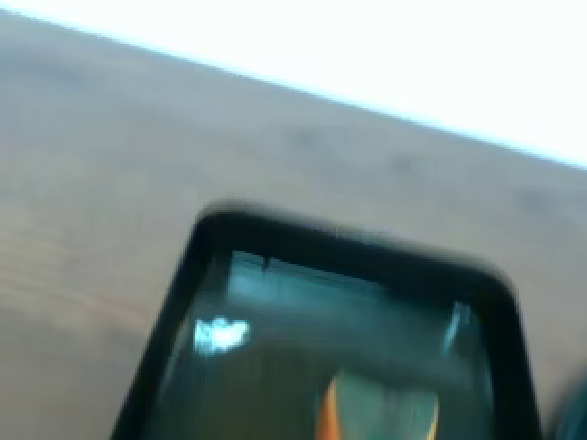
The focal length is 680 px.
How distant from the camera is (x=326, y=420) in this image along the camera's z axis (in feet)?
0.98

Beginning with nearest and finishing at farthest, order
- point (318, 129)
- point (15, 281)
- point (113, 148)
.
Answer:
point (15, 281)
point (113, 148)
point (318, 129)

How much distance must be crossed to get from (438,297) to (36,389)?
0.732 ft

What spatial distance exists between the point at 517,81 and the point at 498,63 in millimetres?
25

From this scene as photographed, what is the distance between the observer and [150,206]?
437 millimetres

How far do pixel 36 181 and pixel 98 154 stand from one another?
0.164ft

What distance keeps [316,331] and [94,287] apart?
0.12 meters

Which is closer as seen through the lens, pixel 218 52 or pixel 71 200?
pixel 71 200

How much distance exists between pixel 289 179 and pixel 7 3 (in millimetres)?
308

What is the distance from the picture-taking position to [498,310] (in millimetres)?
378

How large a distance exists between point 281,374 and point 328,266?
0.257 ft

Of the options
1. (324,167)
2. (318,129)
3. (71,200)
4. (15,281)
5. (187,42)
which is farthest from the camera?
(187,42)

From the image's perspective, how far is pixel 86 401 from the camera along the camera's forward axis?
314 millimetres

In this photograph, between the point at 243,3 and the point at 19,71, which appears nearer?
the point at 19,71

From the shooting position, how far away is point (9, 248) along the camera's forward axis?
38.4 centimetres

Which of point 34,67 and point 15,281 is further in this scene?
point 34,67

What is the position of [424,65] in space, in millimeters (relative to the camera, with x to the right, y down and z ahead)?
(115, -134, 588)

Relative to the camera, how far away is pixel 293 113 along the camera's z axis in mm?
575

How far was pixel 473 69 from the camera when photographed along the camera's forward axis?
1.919 ft

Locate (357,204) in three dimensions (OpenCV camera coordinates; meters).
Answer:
(0.047, -0.011, 0.488)

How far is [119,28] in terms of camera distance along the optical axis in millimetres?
607

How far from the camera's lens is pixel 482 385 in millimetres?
364

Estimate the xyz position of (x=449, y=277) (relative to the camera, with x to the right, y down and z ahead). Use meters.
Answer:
(0.092, 0.034, 0.389)
